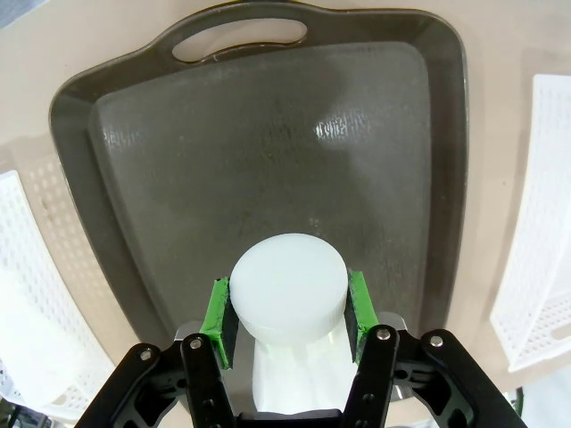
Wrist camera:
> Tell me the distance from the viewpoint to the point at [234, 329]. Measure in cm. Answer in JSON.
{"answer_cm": 13.3}
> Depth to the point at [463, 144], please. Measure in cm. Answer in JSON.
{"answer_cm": 20.0}
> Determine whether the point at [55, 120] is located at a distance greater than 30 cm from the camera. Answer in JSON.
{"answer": false}
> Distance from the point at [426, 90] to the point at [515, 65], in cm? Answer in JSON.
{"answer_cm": 9.0}
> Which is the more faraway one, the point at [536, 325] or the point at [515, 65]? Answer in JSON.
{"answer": "point at [536, 325]"}
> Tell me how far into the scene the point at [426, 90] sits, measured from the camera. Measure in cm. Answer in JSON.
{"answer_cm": 19.9}
